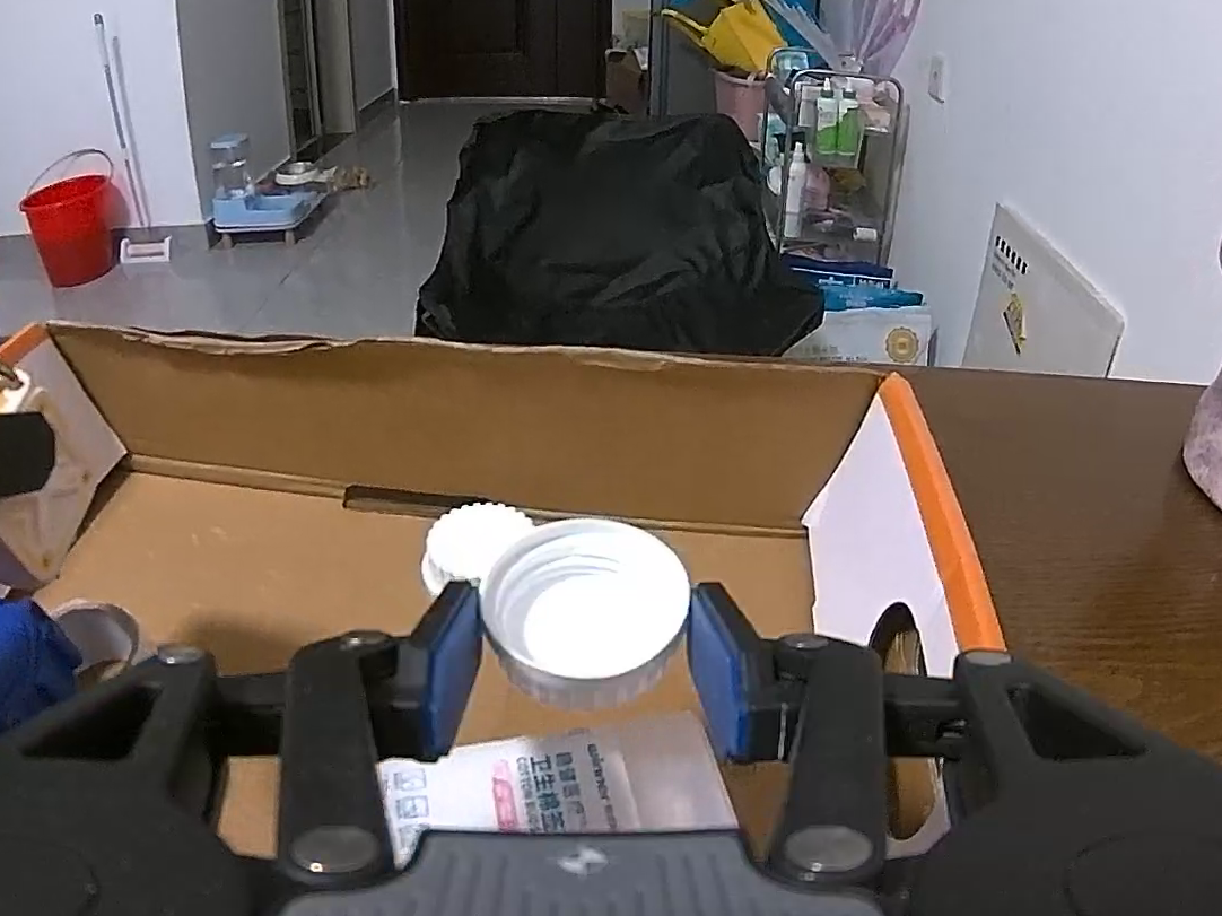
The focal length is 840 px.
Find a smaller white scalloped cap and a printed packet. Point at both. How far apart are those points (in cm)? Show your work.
Smaller white scalloped cap: pixel (457, 543), depth: about 27.1 cm
Printed packet: pixel (570, 775), depth: about 16.6 cm
Offset in the image plane: about 5.1 cm
Depth offset = 27.1 - 16.6 = 10.5 cm
Straight-line distance = sqrt(offset in the image plane^2 + depth offset^2) = sqrt(5.1^2 + 10.5^2) = 11.7 cm
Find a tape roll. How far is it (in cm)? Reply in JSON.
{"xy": [103, 628], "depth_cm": 22.1}
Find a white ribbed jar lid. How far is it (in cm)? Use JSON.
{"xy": [585, 610], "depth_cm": 14.4}
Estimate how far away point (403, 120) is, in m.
3.99
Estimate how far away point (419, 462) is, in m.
0.30
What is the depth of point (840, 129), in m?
1.59
